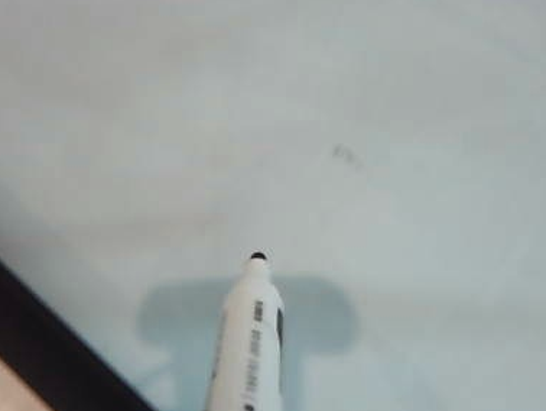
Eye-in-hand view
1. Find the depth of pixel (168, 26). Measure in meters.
About 0.328 meters.
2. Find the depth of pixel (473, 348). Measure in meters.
About 0.244 meters.
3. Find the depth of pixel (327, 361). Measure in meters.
About 0.249 meters.
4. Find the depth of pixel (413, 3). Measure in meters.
About 0.315 meters.
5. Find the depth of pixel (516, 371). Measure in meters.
About 0.239 meters.
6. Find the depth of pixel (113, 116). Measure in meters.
About 0.311 meters.
